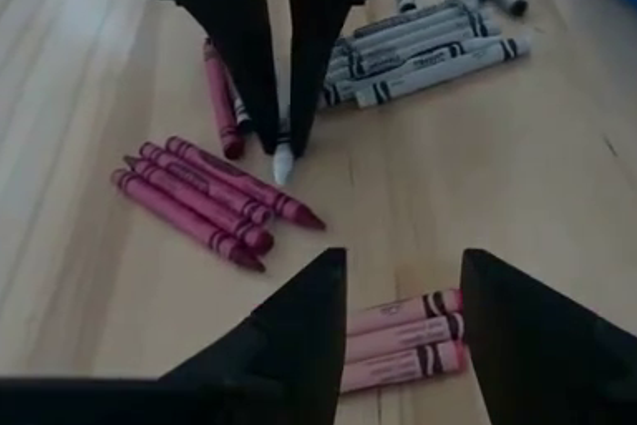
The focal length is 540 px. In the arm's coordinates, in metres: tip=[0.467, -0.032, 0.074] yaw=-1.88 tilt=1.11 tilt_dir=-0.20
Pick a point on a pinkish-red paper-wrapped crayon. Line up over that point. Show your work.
Pinkish-red paper-wrapped crayon: pixel (214, 188)
Going straight down, the gripper lands at: (441, 403)
Gap right in the image ~ -0.084 m
Gap up in the image ~ 0.088 m
Image right, in the arm's axes = (cos(yaw), sin(yaw)) = (cos(-1.88), sin(-1.88)) = (-0.304, -0.953)
Image up, in the arm's axes = (-sin(yaw), cos(yaw)) = (0.953, -0.304)
Move = gap right * image right + gap up * image up = -0.084 * (-0.304, -0.953) + 0.088 * (0.953, -0.304) = (0.109, 0.053) m
Target = tip + move = (0.467, -0.032) + (0.109, 0.053) = (0.576, 0.021) m
Length of the move = sqrt(0.109**2 + 0.053**2) = 0.121 m
Already lined up (within 0.02 m)? 0.121 >= 0.02, so no
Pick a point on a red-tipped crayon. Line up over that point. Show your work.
Red-tipped crayon: pixel (175, 186)
Going straight down, the gripper lands at: (441, 403)
Gap right in the image ~ -0.102 m
Gap up in the image ~ 0.091 m
Image right, in the arm's axes = (cos(yaw), sin(yaw)) = (cos(-1.88), sin(-1.88)) = (-0.304, -0.953)
Image up, in the arm's axes = (-sin(yaw), cos(yaw)) = (0.953, -0.304)
Move = gap right * image right + gap up * image up = -0.102 * (-0.304, -0.953) + 0.091 * (0.953, -0.304) = (0.118, 0.070) m
Target = tip + move = (0.467, -0.032) + (0.118, 0.070) = (0.585, 0.038) m
Length of the move = sqrt(0.118**2 + 0.070**2) = 0.137 m
Already lined up (within 0.02 m)? 0.137 >= 0.02, so no
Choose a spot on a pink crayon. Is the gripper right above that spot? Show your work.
Pink crayon: pixel (440, 302)
Going straight down, the gripper lands at: (441, 403)
Gap right in the image ~ 0.004 m
Gap up in the image ~ 0.028 m
Image right, in the arm's axes = (cos(yaw), sin(yaw)) = (cos(-1.88), sin(-1.88)) = (-0.304, -0.953)
Image up, in the arm's axes = (-sin(yaw), cos(yaw)) = (0.953, -0.304)
Move = gap right * image right + gap up * image up = 0.004 * (-0.304, -0.953) + 0.028 * (0.953, -0.304) = (0.025, -0.012) m
Target = tip + move = (0.467, -0.032) + (0.025, -0.012) = (0.492, -0.044) m
Length of the move = sqrt(0.025**2 + (-0.012)**2) = 0.028 m
Lined up (within 0.02 m)? 0.028 >= 0.02, so no
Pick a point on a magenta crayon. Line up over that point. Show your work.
Magenta crayon: pixel (287, 208)
Going straight down, the gripper lands at: (441, 403)
Gap right in the image ~ -0.051 m
Gap up in the image ~ 0.074 m
Image right, in the arm's axes = (cos(yaw), sin(yaw)) = (cos(-1.88), sin(-1.88)) = (-0.304, -0.953)
Image up, in the arm's axes = (-sin(yaw), cos(yaw)) = (0.953, -0.304)
Move = gap right * image right + gap up * image up = -0.051 * (-0.304, -0.953) + 0.074 * (0.953, -0.304) = (0.086, 0.026) m
Target = tip + move = (0.467, -0.032) + (0.086, 0.026) = (0.553, -0.006) m
Length of the move = sqrt(0.086**2 + 0.026**2) = 0.090 m
Already lined up (within 0.02 m)? 0.090 >= 0.02, so no
